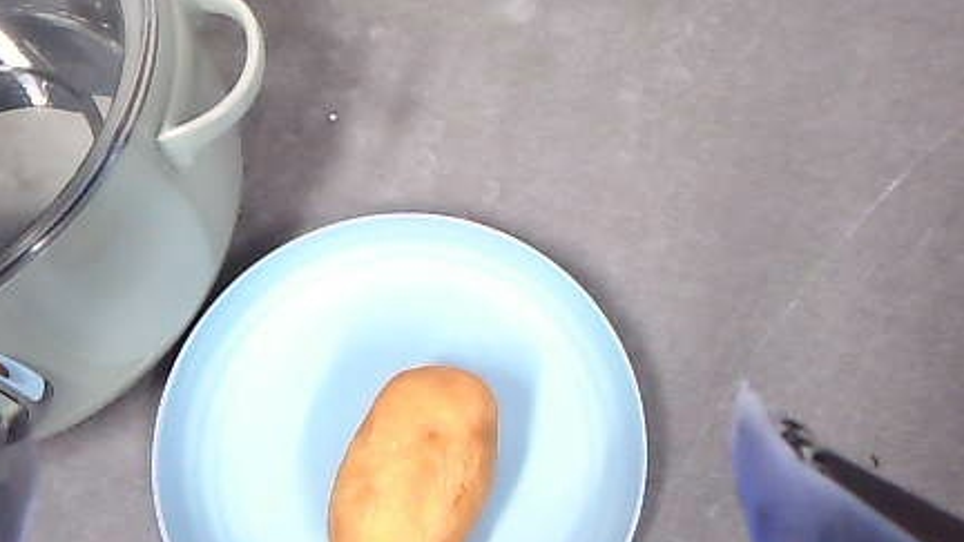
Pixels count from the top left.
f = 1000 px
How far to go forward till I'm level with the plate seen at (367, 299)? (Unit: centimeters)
29.8cm
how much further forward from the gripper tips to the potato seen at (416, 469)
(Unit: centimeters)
19.8cm
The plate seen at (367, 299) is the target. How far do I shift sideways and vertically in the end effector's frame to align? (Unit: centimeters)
left by 1.1cm / down by 11.6cm
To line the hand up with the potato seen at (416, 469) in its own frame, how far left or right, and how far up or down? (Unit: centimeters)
right by 0.9cm / down by 13.9cm
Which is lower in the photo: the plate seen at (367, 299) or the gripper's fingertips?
the gripper's fingertips
